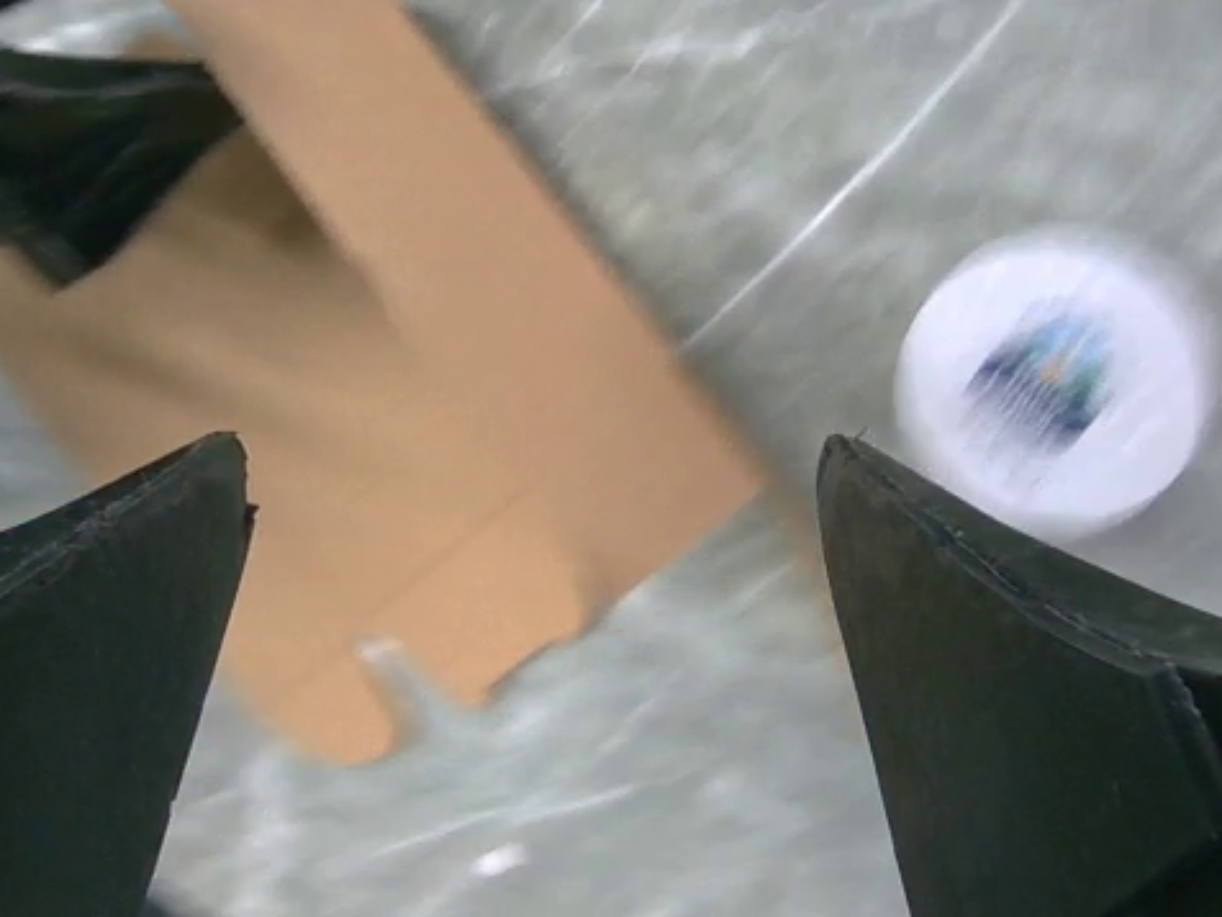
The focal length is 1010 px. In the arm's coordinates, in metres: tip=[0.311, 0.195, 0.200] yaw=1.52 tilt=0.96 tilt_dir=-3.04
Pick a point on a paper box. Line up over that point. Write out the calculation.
Paper box: at (471, 348)
Where the gripper would land: (633, 437)
Offset right in the picture ≈ -0.040 m
Offset up in the picture ≈ 0.023 m
Picture right, in the arm's axes = (cos(yaw), sin(yaw)) = (cos(1.52), sin(1.52)) = (0.051, 0.999)
Picture up, in the arm's axes = (-sin(yaw), cos(yaw)) = (-0.999, 0.051)
Move = offset right × picture right + offset up × picture up = -0.040 × (0.051, 0.999) + 0.023 × (-0.999, 0.051) = (-0.025, -0.039) m
New position = tip + move = (0.311, 0.195) + (-0.025, -0.039) = (0.286, 0.156) m
Distance to move = √((-0.025)² + (-0.039)²) = 0.046 m
Lined up already (within 0.02 m)? 0.046 ≥ 0.02, so no
